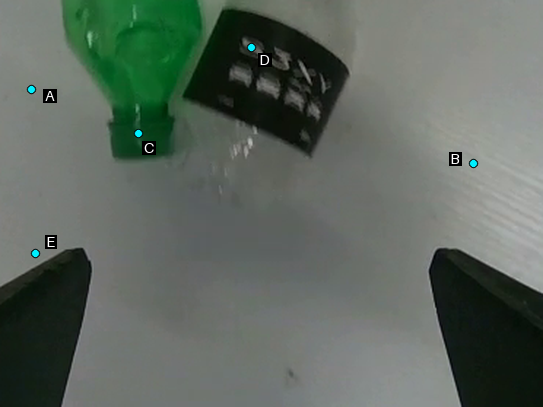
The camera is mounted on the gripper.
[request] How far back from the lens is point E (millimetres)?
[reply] Point E sits about 311 mm away.
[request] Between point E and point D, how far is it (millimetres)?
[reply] Around 175 mm, point to point.
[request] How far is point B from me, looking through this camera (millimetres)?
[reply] 261 mm.
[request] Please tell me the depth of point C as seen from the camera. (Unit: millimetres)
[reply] Around 254 mm.
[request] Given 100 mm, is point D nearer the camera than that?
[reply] no
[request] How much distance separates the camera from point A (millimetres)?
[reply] It's 303 mm away.
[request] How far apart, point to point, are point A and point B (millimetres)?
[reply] I get 229 mm.
